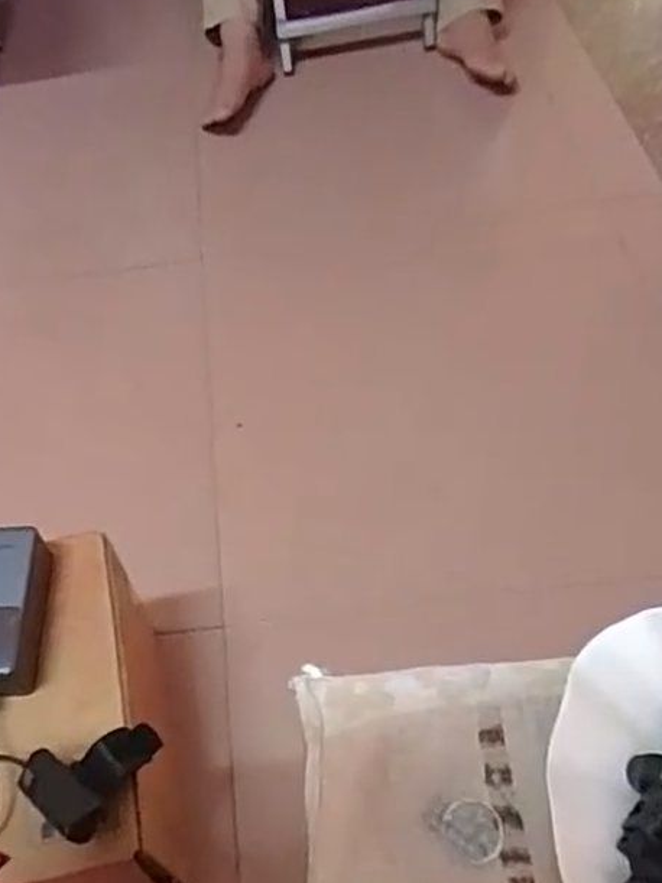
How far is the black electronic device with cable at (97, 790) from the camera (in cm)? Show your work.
Opposite edges: (145, 723), (60, 835)
Real size ≈ 10.4 cm
Size in the image = sqrt((145 - 60)^2 + (835 - 723)^2) = 141 px
Focal length ≈ 850 px
Depth = focal length * real size / size in the image = 850 * 10.4 / 141 = 62.7 cm
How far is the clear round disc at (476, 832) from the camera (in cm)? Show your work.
Opposite edges: (474, 800), (474, 864)
Real size ≈ 2.6 cm
Size in the image = 864 - 800 = 64 px
Depth = focal length * real size / size in the image = 850 * 2.6 / 64 = 34.5 cm
